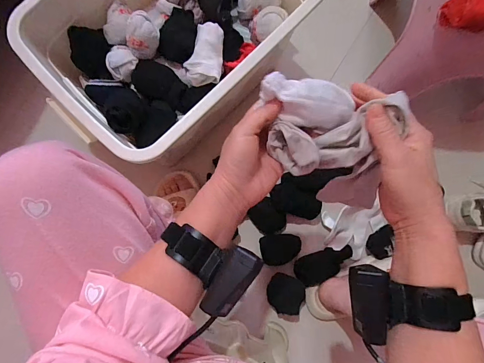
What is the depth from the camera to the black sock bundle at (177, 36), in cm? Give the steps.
Opposite edges: (177, 8), (177, 63)
Physical size parallel to the image plane ≈ 10.3 cm
Apparent size = 63 - 8 = 55 px
Focal length ≈ 310 px
Depth = focal length * physical size / apparent size = 310 * 10.3 / 55 = 58.1 cm
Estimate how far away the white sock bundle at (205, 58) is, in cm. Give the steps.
Opposite edges: (204, 23), (202, 86)
Physical size parallel to the image plane ≈ 11.6 cm
Apparent size = sqrt((204 - 202)^2 + (86 - 23)^2) = 63 px
Depth = focal length * physical size / apparent size = 310 * 11.6 / 63 = 57.1 cm
